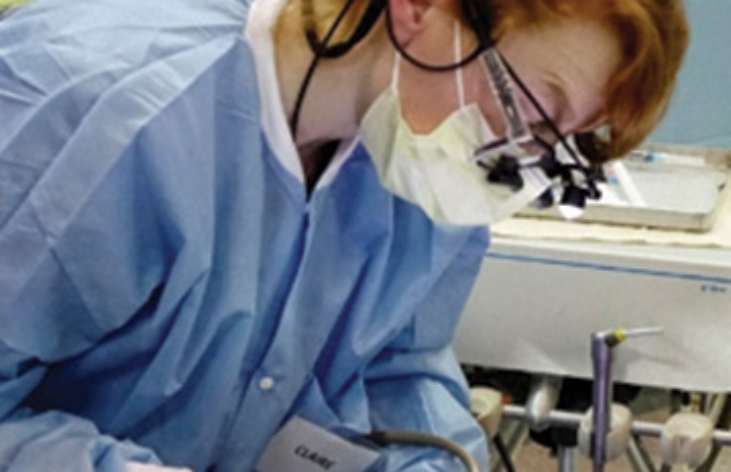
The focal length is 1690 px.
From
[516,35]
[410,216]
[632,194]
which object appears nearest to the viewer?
[516,35]

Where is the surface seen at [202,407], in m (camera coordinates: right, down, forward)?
(-0.15, 0.15, 1.51)

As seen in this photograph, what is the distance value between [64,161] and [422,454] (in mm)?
526

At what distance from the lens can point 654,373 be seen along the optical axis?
74.0 inches

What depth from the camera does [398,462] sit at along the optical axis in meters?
1.68

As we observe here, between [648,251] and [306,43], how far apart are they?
57cm

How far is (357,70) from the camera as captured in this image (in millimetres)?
1459

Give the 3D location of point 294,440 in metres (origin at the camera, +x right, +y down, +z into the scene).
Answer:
(-0.07, 0.19, 1.60)

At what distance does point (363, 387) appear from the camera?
169 centimetres

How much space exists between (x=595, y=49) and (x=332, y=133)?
259 mm

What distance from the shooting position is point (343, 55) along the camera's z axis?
145cm

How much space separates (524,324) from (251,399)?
0.50 meters

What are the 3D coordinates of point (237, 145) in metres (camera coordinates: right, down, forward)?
(-0.11, -0.08, 1.45)

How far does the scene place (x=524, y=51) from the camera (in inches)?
54.4

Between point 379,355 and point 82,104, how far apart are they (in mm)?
481

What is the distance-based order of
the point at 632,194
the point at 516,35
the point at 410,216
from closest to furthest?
the point at 516,35
the point at 410,216
the point at 632,194

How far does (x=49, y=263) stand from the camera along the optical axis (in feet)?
4.43

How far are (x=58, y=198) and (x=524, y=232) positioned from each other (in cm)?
71

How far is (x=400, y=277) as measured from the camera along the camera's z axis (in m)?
1.64

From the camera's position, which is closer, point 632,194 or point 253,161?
point 253,161

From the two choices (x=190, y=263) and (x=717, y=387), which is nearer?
(x=190, y=263)

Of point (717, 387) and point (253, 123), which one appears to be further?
point (717, 387)

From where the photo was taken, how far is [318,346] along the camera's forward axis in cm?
157
